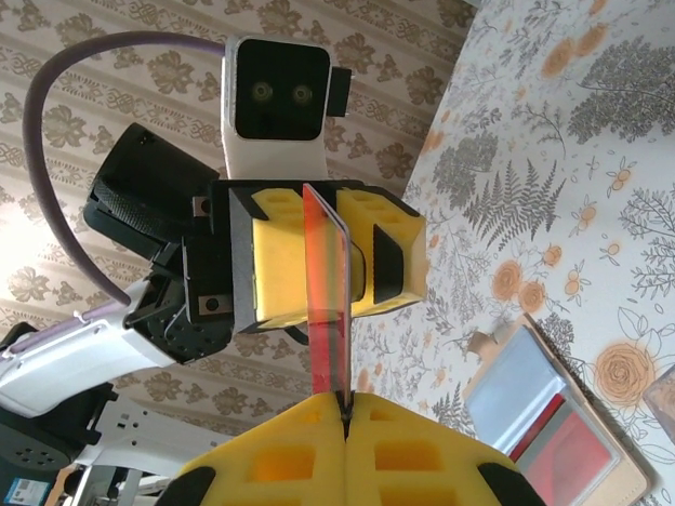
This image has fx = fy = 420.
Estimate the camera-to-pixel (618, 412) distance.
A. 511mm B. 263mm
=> B
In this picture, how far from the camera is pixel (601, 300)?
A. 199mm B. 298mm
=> B
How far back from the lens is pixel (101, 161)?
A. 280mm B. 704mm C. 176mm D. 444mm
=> B
